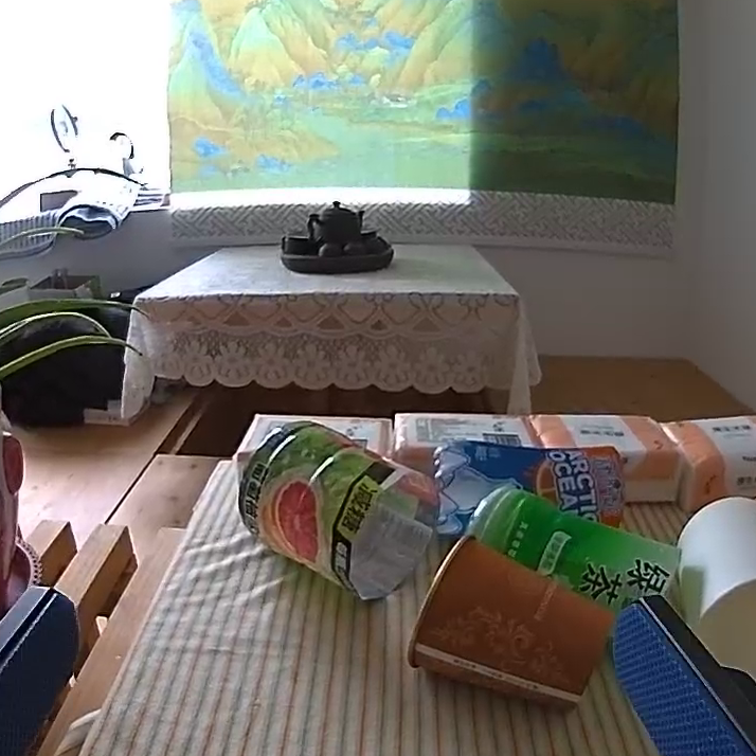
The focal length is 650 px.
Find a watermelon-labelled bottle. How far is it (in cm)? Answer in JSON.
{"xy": [318, 499], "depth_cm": 36.3}
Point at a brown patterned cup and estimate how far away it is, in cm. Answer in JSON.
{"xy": [505, 628], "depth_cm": 27.9}
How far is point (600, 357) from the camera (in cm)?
187.0
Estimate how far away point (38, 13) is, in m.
2.126
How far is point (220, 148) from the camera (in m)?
1.714
